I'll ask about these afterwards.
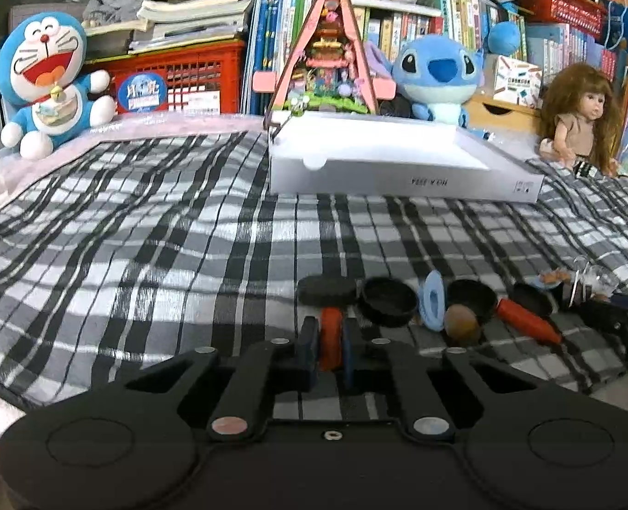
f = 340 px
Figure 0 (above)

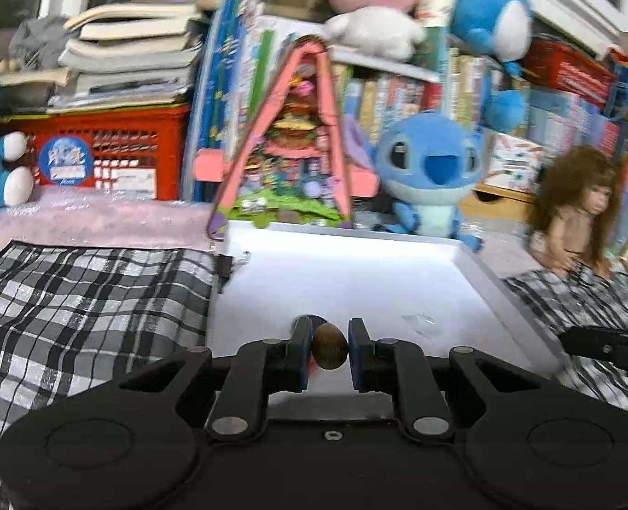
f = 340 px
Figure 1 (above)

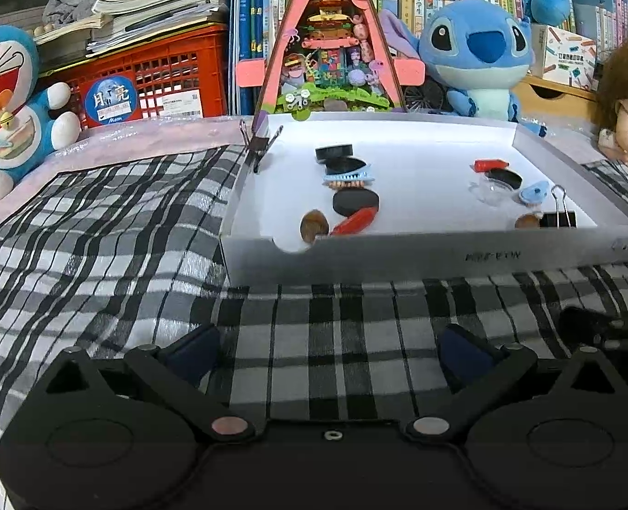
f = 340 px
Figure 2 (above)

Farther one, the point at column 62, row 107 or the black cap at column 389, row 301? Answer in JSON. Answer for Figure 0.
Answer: {"value": "point at column 62, row 107"}
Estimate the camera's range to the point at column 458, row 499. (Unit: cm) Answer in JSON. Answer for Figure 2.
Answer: {"value_cm": 4.0}
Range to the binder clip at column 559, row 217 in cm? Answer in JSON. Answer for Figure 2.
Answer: {"value_cm": 20.7}
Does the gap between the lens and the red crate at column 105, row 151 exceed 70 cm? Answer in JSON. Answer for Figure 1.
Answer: {"value": false}
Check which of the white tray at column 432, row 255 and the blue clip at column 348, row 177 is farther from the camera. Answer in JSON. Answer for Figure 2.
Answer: {"value": "blue clip"}
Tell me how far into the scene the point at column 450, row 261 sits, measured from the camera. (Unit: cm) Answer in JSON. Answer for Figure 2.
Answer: {"value_cm": 17.8}
